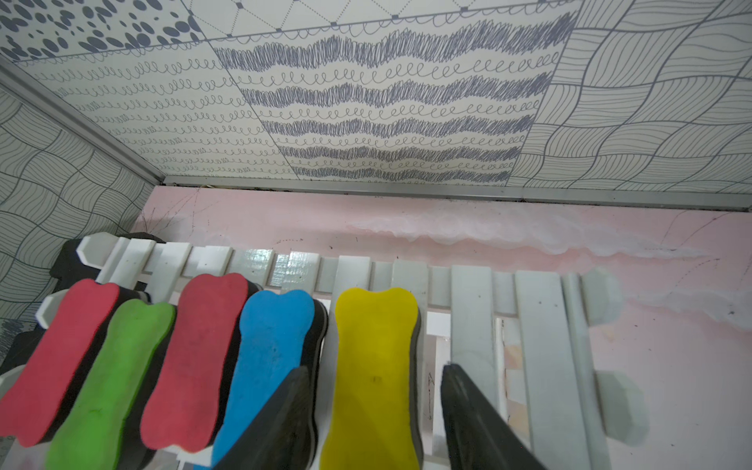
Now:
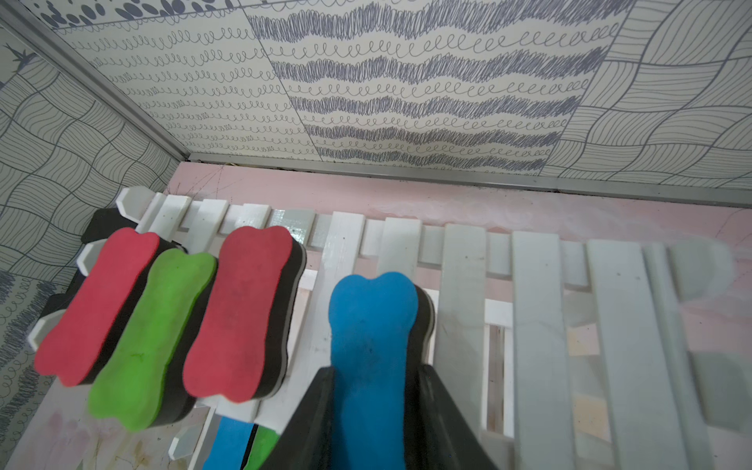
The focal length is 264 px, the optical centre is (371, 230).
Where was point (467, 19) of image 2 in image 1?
[423, 50]
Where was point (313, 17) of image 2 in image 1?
[278, 48]
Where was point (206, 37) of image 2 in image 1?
[173, 67]
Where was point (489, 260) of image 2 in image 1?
[430, 293]
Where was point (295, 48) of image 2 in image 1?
[263, 77]
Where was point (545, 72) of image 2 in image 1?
[499, 95]
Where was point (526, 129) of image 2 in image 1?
[489, 144]
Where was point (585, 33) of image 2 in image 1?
[530, 61]
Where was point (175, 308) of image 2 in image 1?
[133, 360]
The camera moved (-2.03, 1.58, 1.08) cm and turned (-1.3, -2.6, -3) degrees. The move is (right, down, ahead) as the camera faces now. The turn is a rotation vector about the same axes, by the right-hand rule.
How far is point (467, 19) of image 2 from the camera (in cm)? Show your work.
Same point in image 1: (423, 50)
Lens distortion: small, but non-square pixels can throw off triangulation
Depth ≈ 27.9 cm
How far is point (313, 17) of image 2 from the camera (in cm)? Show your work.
Same point in image 1: (278, 48)
Lens distortion: small, but non-square pixels can throw off triangulation
Depth ≈ 31.4 cm
